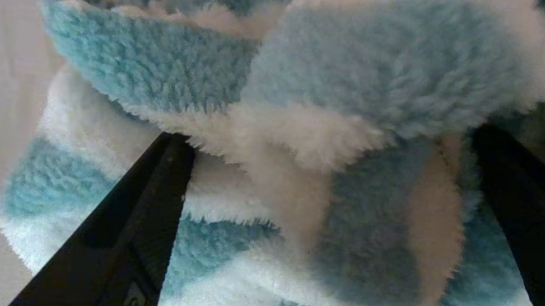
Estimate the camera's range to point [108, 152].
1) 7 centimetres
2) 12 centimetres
2) 12 centimetres

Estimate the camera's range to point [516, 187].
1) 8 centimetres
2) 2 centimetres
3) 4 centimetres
1) 8 centimetres

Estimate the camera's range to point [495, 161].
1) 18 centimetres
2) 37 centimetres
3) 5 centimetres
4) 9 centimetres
4) 9 centimetres

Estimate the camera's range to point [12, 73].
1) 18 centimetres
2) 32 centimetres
1) 18 centimetres

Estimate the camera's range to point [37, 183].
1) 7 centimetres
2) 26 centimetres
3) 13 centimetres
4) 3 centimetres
3) 13 centimetres

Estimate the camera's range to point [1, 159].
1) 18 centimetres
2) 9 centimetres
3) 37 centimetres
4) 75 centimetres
1) 18 centimetres

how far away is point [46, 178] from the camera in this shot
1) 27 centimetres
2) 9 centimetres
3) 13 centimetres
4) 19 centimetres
3) 13 centimetres

